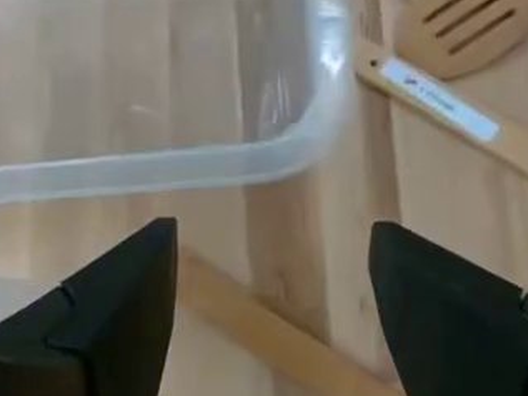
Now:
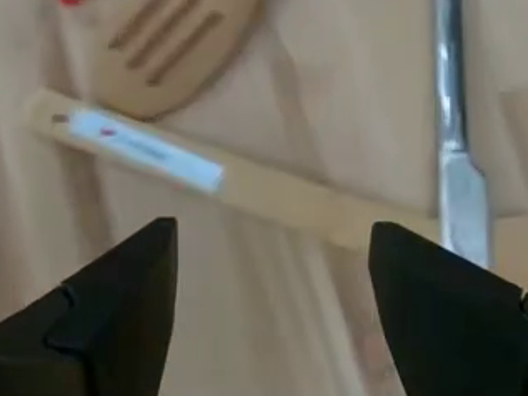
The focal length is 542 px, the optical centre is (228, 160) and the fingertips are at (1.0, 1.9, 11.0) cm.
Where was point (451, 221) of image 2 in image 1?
out of view
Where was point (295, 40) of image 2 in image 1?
out of view
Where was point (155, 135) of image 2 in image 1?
[448, 91]
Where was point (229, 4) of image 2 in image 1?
[524, 5]
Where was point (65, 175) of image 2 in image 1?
[364, 107]
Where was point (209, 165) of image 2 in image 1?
[487, 122]
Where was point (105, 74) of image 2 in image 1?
[414, 38]
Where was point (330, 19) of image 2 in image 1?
out of view
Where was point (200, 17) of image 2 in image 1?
[500, 11]
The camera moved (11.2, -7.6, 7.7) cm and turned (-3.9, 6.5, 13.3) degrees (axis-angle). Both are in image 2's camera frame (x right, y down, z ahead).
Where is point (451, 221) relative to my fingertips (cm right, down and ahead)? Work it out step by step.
In image 1: out of view, so can't triangulate
Depth by eye ≈ 23.8 cm
Right of the camera = (x - centre x) * depth / focal length = (451 - 228) * 23.8 / 542 = 9.8 cm
Down from the camera = (y - centre y) * depth / focal length = (221 - 160) * 23.8 / 542 = 2.7 cm
Offset = (right, down, depth) - fingertips = (9.8, 2.7, 23.8) - (1.0, 1.9, 11.0) = (8.8, 0.8, 12.8) cm
Between the fingers? no
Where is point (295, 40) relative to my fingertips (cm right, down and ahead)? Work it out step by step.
In image 1: out of view, so can't triangulate
Depth by eye ≈ 25.6 cm
Right of the camera = (x - centre x) * depth / focal length = (295 - 228) * 25.6 / 542 = 3.2 cm
Down from the camera = (y - centre y) * depth / focal length = (40 - 160) * 25.6 / 542 = -5.7 cm
Offset = (right, down, depth) - fingertips = (3.2, -5.7, 25.6) - (1.0, 1.9, 11.0) = (2.2, -7.6, 14.6) cm
Between the fingers? no
